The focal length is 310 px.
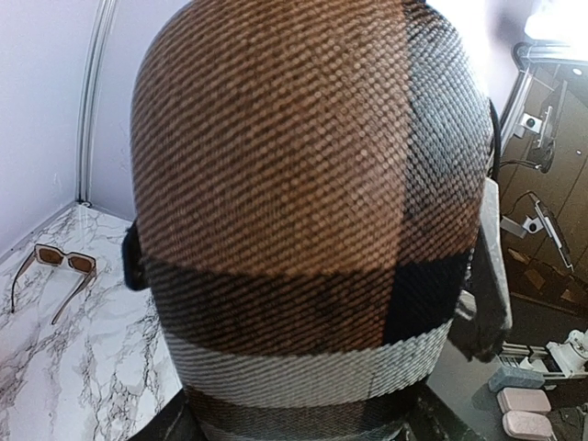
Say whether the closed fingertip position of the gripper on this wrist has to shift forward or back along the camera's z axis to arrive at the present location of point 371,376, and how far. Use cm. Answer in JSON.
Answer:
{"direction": "back", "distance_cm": 3.4}

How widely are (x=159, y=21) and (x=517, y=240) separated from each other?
141.59 inches

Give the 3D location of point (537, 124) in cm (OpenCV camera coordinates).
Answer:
(59.3, -25.6, 59.0)

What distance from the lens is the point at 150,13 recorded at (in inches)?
21.76

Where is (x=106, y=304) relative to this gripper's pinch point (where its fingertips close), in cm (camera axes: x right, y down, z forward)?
(-34.9, 8.6, 37.9)

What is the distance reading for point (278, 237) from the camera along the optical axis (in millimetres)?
49

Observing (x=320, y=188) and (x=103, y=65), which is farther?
(x=103, y=65)

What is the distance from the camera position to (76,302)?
0.445 meters

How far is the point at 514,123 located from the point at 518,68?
5.73 inches

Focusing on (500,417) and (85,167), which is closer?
(500,417)

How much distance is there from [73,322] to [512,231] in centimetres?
105.5

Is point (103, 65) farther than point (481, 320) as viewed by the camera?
Yes

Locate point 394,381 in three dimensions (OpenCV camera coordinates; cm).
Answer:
(2.1, 3.5, 6.2)

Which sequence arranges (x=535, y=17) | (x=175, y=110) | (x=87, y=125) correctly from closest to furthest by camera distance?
(x=175, y=110), (x=535, y=17), (x=87, y=125)

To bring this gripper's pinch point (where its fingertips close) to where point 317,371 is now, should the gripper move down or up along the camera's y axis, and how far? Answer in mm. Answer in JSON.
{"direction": "up", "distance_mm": 25}

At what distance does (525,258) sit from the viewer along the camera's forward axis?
9.611 ft

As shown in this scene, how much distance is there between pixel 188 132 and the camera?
0.157ft

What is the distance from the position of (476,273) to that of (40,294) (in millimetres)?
633

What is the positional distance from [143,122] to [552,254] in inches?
165.48

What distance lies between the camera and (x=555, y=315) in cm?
289.5

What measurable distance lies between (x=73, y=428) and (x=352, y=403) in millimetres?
435

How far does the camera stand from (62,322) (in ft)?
1.305

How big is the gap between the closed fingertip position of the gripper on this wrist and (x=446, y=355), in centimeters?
70.4

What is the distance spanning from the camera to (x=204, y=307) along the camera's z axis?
0.054 meters

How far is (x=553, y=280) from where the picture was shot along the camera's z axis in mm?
2982

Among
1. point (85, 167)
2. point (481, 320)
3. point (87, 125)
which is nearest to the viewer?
point (481, 320)

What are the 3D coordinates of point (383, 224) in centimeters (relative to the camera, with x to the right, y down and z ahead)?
(1.4, 0.0, 5.0)
